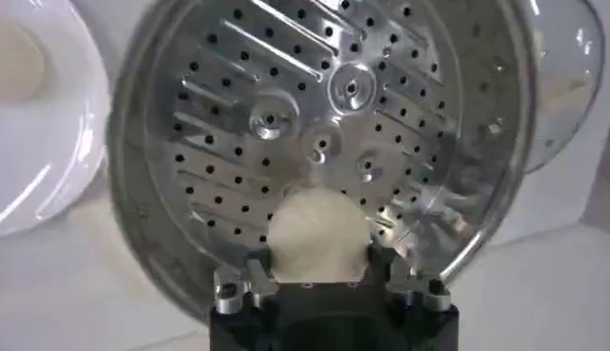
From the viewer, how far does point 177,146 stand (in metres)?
0.24

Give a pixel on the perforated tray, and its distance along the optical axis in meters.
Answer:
(324, 143), 0.269 meters

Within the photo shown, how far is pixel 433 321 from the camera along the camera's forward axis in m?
0.12

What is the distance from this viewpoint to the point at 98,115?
0.32 metres

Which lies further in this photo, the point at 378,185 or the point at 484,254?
the point at 484,254

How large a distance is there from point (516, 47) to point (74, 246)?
0.49m

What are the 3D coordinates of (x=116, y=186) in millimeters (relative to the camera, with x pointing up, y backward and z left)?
(-4, -173, 107)

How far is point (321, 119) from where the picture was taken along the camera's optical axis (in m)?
0.26

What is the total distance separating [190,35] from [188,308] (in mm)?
183

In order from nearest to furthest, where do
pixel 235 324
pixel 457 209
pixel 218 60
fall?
pixel 235 324 < pixel 218 60 < pixel 457 209

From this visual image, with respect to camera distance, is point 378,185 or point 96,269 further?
point 96,269

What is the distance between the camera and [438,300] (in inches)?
4.99

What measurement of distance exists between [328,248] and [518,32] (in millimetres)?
192

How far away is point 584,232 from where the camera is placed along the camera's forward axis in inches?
23.45

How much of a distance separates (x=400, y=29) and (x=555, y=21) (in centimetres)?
39.1

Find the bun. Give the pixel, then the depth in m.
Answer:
(317,236), 0.214 m

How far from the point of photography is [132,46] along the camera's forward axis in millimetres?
165

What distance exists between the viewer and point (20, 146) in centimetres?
32.3

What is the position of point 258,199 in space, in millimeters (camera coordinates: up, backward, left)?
(-17, -274, 43)
